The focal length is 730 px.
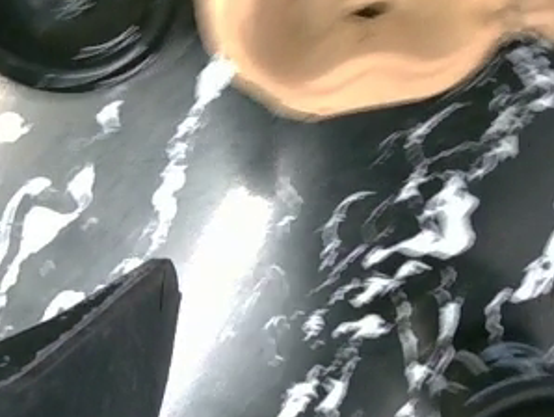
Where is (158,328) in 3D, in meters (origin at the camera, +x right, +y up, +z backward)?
(-0.021, -0.022, -0.140)

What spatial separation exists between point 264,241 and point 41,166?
0.107 m

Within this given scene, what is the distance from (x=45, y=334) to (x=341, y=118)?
241mm

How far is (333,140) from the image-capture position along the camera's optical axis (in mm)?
336

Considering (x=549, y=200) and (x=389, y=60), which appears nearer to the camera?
(x=389, y=60)

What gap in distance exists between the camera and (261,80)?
267 millimetres

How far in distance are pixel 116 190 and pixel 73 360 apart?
25.1cm

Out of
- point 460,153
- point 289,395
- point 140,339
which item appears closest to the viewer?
point 140,339

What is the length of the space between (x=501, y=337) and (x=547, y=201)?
2.78 inches

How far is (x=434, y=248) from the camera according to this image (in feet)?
1.124

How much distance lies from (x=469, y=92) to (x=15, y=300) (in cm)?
23.3

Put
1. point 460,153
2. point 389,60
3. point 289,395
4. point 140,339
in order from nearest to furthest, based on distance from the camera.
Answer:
point 140,339
point 389,60
point 460,153
point 289,395

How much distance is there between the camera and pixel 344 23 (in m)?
0.288

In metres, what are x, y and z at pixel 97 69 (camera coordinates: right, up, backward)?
(-0.062, 0.049, -0.263)

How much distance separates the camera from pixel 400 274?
0.346 meters

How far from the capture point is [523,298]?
0.345 meters

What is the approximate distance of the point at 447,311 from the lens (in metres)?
0.348

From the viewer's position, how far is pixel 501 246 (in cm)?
34.1

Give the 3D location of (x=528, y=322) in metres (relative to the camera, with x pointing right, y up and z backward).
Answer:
(0.123, -0.056, -0.347)

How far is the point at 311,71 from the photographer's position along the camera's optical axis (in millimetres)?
274

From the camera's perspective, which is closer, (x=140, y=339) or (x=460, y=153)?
(x=140, y=339)

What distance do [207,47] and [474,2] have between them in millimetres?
130

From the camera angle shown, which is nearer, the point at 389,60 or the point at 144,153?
the point at 389,60
